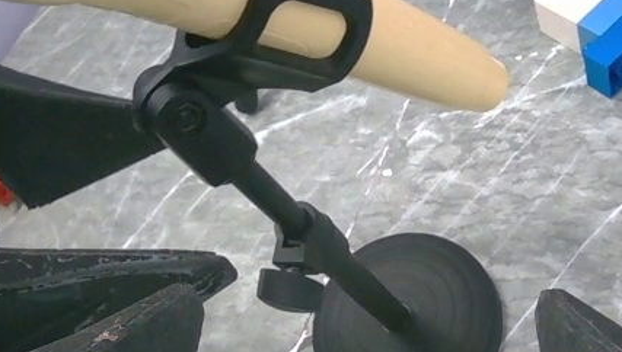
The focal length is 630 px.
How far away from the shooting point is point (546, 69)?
16.40 inches

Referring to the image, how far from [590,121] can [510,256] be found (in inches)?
4.03

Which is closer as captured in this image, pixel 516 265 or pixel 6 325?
pixel 6 325

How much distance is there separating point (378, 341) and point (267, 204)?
0.16 metres

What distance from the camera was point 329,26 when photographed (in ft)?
0.62

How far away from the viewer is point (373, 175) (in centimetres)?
43.8

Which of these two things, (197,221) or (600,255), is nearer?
(600,255)

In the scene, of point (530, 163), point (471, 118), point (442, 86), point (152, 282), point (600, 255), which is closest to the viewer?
point (152, 282)

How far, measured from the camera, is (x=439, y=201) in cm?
40.3

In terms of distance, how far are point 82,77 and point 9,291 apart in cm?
51.8

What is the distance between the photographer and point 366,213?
0.42 m

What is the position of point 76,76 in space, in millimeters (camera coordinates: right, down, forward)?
(-229, -97, 665)

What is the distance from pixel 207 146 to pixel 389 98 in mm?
280

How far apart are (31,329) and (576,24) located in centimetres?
34.7

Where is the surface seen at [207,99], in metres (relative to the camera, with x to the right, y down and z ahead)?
(-0.030, -0.023, 0.197)

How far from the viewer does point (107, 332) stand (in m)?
0.11

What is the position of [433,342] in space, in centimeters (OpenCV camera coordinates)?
(6.9, 9.4, 34.4)

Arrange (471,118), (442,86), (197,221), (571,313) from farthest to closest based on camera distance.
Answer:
1. (197,221)
2. (471,118)
3. (442,86)
4. (571,313)

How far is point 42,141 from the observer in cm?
26.7

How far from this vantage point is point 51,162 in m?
0.27

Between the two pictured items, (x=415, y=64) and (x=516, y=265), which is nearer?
(x=415, y=64)

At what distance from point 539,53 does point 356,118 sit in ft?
0.45

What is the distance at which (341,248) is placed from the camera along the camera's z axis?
0.27 meters
